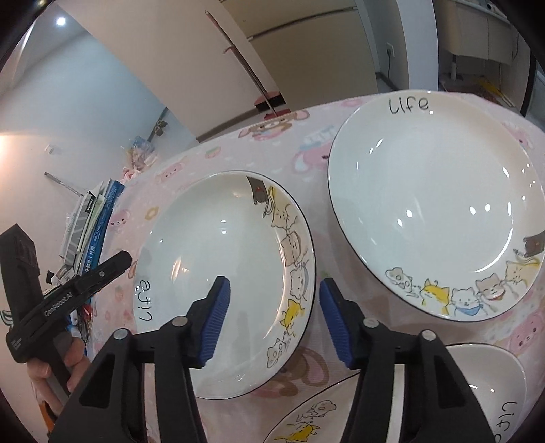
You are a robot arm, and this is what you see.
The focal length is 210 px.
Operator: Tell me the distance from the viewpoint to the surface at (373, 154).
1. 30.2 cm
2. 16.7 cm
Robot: 2.
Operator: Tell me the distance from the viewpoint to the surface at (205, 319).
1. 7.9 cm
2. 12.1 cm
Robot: 1.
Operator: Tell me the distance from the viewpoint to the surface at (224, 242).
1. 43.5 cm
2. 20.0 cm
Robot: 2.
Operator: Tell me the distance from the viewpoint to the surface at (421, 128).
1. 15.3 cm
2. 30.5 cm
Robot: 1.
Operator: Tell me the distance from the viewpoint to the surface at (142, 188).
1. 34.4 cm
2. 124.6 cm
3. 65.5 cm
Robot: 1.
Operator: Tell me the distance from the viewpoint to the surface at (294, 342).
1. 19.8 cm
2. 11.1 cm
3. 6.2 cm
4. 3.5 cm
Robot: 2.
